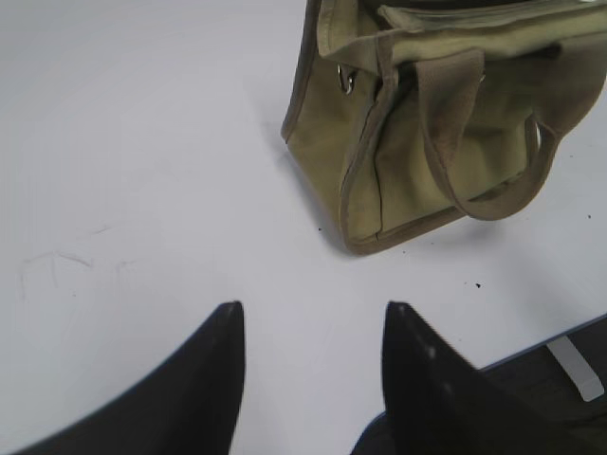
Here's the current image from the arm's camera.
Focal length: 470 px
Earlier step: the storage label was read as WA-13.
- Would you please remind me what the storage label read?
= WA-13
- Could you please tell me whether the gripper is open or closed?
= Open
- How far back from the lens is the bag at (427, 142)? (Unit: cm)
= 30.5
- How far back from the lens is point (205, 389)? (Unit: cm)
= 8.1
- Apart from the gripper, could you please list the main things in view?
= Khaki bag, white tabletop, dark object with grey strip
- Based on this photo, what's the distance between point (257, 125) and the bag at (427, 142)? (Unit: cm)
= 23.8
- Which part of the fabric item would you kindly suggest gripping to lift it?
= Its looped strap
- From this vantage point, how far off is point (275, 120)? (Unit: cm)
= 50.4
